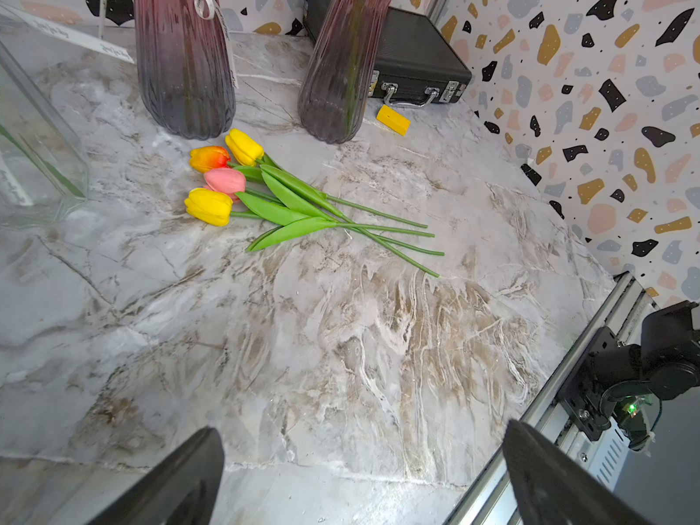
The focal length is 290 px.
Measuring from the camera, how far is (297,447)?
26.6cm

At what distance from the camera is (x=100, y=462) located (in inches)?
8.73

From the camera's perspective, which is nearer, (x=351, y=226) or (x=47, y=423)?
(x=47, y=423)

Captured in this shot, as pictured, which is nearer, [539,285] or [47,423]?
[47,423]

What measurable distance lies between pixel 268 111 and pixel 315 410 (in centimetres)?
39.3

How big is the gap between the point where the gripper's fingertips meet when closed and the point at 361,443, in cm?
22.3

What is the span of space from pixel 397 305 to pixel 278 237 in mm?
166

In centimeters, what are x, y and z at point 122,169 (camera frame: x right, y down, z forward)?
(-24.5, -9.3, 33.4)

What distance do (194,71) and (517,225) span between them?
1.781 feet

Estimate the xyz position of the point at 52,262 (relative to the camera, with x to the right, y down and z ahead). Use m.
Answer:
(-0.262, 0.000, 0.272)

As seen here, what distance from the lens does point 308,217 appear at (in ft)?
1.184

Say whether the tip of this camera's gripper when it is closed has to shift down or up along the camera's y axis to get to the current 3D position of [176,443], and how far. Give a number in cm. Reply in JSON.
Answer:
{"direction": "down", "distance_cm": 8.4}

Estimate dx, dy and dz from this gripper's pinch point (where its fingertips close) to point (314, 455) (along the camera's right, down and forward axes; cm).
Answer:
(-3.7, 11.3, 17.4)

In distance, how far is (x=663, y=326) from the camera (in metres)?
0.346

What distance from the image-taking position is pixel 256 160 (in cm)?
35.8

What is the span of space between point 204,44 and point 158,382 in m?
0.302

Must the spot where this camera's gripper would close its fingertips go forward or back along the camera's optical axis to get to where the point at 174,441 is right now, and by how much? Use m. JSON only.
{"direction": "forward", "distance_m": 0.148}

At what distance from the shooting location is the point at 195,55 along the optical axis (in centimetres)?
30.7

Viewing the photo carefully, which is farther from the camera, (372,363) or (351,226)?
(351,226)

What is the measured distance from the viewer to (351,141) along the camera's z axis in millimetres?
491

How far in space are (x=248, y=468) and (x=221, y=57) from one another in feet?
1.246

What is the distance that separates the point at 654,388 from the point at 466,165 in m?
0.428

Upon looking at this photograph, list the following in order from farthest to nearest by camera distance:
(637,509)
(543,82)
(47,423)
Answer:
(543,82)
(637,509)
(47,423)

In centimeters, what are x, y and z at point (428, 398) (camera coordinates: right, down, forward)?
(9.0, 14.6, 32.9)

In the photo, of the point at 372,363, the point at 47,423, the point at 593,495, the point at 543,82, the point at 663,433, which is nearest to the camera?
the point at 593,495

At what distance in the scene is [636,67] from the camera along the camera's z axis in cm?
52.3

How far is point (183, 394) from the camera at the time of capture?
257mm
